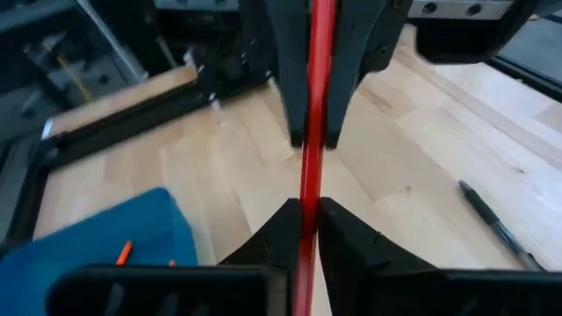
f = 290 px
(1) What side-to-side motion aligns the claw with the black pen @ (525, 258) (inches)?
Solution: 8.1 in to the right
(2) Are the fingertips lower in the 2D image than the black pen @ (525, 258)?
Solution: no
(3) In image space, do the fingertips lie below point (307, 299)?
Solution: no
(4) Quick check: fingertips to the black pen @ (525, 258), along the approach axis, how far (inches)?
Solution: 4.4 in
